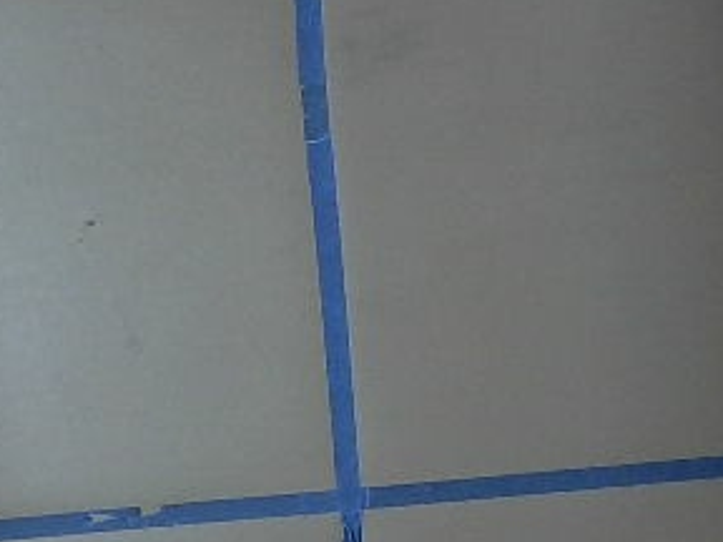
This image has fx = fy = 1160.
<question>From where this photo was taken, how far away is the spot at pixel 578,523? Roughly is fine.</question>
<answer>51cm</answer>
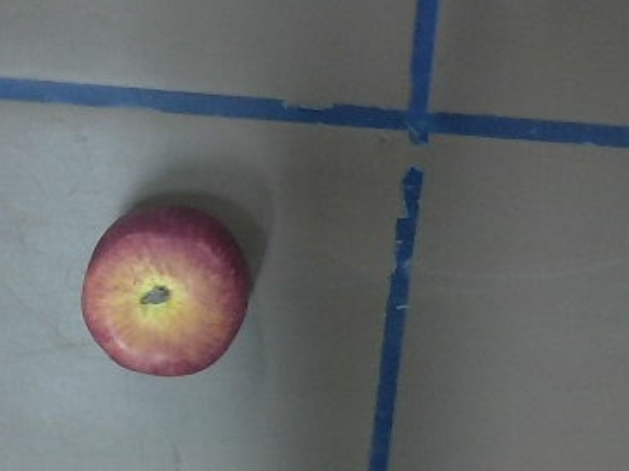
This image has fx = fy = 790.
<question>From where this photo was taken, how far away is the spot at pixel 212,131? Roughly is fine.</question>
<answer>37cm</answer>
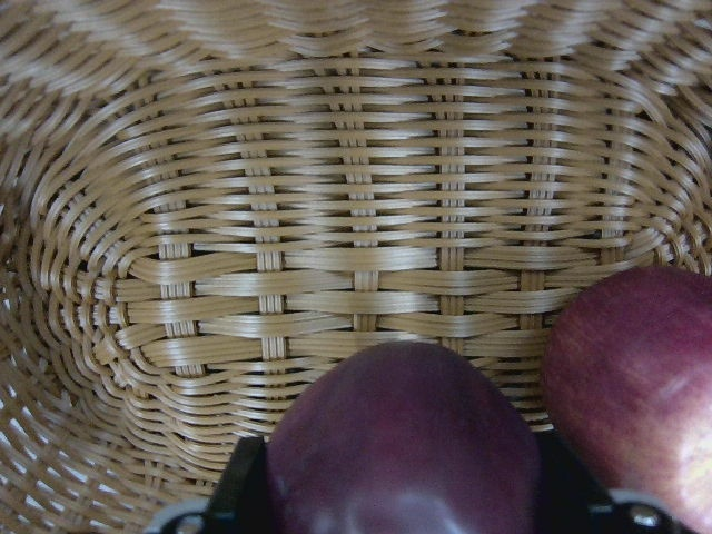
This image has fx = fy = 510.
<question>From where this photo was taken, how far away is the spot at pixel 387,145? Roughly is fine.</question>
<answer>17cm</answer>
